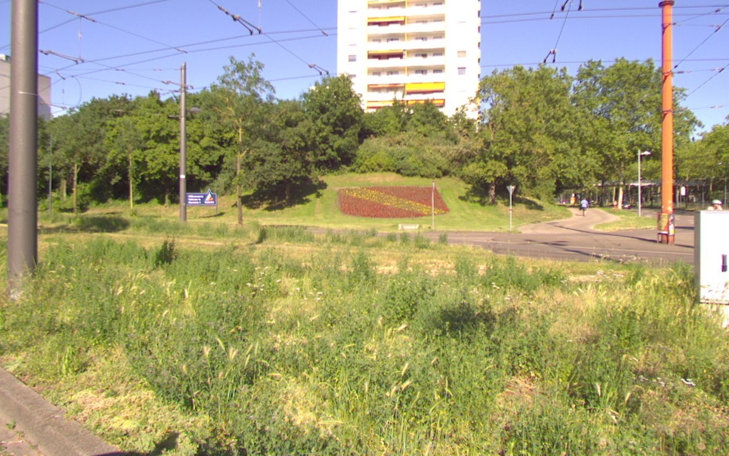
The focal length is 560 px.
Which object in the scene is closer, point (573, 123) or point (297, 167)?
point (297, 167)

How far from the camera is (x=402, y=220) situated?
138 ft

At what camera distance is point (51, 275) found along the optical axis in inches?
320

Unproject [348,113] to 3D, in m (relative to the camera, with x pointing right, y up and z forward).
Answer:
(-1.47, 10.47, 51.76)

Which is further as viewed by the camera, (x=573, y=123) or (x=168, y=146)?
(x=573, y=123)

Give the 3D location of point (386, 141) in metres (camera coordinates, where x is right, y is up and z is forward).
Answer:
(2.33, 8.70, 56.98)

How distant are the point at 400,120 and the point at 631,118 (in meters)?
30.0

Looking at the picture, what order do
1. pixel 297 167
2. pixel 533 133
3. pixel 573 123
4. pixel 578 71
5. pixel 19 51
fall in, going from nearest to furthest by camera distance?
pixel 19 51, pixel 297 167, pixel 533 133, pixel 573 123, pixel 578 71

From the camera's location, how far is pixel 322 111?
5246cm

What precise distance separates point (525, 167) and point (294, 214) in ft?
64.1

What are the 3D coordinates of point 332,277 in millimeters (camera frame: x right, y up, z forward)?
(-563, -859, 10074)

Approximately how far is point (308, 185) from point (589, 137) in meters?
37.5

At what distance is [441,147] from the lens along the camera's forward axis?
56.5 metres

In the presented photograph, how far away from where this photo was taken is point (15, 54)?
22.6 ft

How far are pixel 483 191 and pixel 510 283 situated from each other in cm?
4337

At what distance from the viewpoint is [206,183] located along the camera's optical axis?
55.9 metres

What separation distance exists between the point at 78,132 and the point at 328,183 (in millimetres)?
22452

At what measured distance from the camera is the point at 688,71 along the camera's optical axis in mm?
22925

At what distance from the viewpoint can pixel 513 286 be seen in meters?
8.97

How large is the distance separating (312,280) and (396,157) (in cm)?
4510

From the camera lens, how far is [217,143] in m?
55.8

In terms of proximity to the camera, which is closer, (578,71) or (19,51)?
(19,51)

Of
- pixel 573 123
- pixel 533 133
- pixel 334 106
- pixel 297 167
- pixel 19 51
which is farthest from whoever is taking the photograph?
pixel 573 123
